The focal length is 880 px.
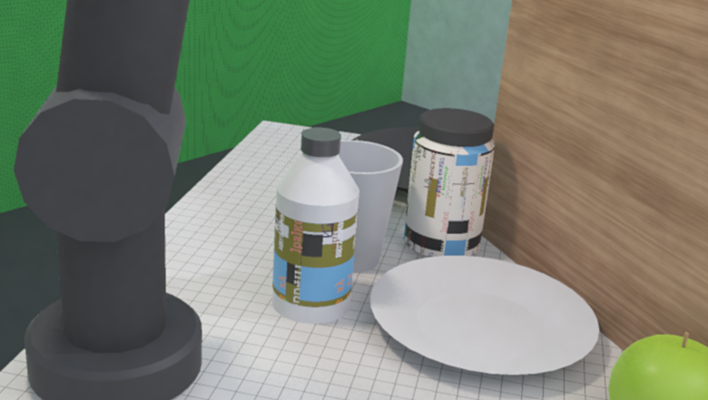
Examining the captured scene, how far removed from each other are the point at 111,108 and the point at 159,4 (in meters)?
0.064

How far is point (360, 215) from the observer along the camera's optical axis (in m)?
0.736

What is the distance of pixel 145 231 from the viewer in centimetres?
54.8

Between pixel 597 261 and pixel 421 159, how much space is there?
0.174 m

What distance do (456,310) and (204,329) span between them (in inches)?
7.96

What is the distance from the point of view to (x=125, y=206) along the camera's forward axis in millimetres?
512

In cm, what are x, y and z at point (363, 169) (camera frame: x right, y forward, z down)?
(0.9, 79.2, -2.8)

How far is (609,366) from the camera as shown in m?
0.661

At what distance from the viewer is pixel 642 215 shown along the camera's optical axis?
648mm

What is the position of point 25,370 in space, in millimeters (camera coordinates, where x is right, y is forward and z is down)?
(-227, 602, 118)

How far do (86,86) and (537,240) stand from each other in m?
0.429

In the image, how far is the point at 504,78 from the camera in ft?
2.601

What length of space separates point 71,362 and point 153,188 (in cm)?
13.5

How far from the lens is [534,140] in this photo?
761 millimetres

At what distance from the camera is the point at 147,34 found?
1.611 ft

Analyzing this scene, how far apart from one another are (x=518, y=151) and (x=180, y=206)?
0.334 m

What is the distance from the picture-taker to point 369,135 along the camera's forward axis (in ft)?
3.408

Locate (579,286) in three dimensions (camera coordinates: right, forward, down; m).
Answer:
(0.186, 0.724, 0.071)
